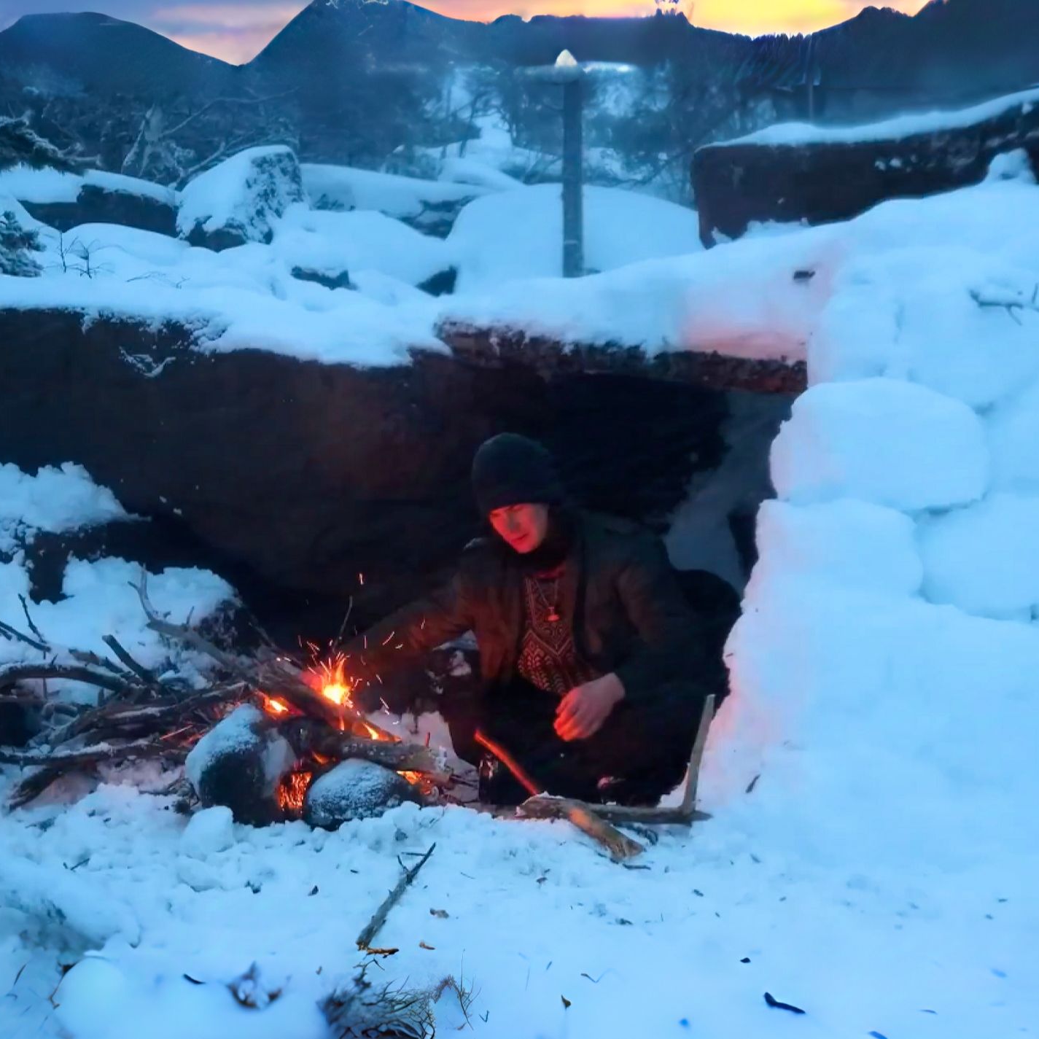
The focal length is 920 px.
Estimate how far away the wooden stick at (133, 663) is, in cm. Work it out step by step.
Edges: (103, 636), (157, 685)
True span ~ 25.0 cm
Apparent span = sqrt((157 - 103)**2 + (685 - 636)**2) = 73 px
Distance from the camera = focal length * true span / apparent span = 920 * 25.0 / 73 = 315.1 cm
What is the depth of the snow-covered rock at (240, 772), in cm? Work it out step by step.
Edges: (206, 733), (280, 817)
True span ~ 30.0 cm
Apparent span = sqrt((280 - 206)**2 + (817 - 733)**2) = 112 px
Distance from the camera = focal length * true span / apparent span = 920 * 30.0 / 112 = 246.4 cm
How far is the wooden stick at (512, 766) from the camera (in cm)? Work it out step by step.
Edges: (475, 730), (540, 794)
True span ~ 30.6 cm
Apparent span = sqrt((540 - 475)**2 + (794 - 730)**2) = 91 px
Distance from the camera = focal length * true span / apparent span = 920 * 30.6 / 91 = 309.4 cm
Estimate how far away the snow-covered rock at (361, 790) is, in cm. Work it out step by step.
Edges: (303, 818), (411, 784)
True span ~ 29.3 cm
Apparent span = sqrt((411 - 303)**2 + (818 - 784)**2) = 113 px
Distance from the camera = focal length * true span / apparent span = 920 * 29.3 / 113 = 238.5 cm
